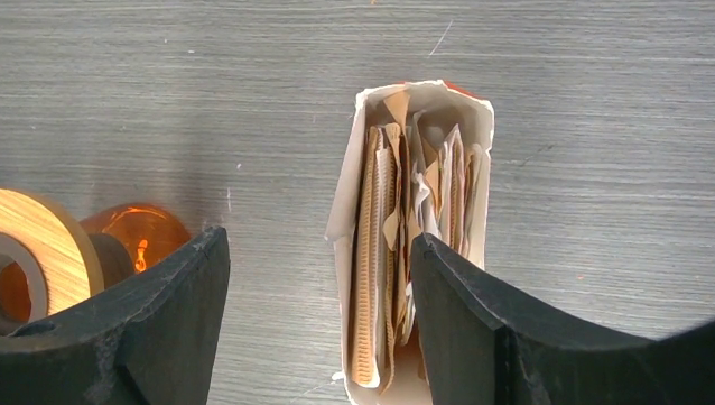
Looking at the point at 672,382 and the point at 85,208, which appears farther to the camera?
the point at 85,208

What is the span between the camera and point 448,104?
21.4 centimetres

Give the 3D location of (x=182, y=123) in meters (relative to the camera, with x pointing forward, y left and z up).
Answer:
(0.344, 0.128, 0.057)

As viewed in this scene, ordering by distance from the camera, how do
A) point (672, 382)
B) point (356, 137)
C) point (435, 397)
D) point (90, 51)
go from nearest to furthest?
point (672, 382) < point (435, 397) < point (356, 137) < point (90, 51)

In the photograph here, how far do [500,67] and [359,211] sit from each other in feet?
0.591

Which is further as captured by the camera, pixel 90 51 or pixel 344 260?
pixel 90 51

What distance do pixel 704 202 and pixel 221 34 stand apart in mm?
345

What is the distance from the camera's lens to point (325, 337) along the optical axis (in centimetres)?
34.2

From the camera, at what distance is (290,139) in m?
0.339

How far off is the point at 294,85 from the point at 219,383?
0.720 feet

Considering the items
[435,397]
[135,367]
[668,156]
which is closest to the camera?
[135,367]

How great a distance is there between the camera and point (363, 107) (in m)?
0.204

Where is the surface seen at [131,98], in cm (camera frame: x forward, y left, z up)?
(34.5, 16.7, 7.7)

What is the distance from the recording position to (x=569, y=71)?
0.327 metres

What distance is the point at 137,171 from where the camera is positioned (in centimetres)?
34.7

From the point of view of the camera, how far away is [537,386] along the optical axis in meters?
0.063

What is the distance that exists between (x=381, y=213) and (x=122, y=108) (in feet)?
0.783

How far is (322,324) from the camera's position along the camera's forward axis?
1.121ft

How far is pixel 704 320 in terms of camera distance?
32.7 centimetres

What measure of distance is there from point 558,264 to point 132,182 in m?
0.305

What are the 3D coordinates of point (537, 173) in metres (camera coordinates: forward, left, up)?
(0.331, -0.120, 0.020)

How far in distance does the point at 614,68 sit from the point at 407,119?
193 millimetres

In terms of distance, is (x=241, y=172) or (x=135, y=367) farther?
(x=241, y=172)
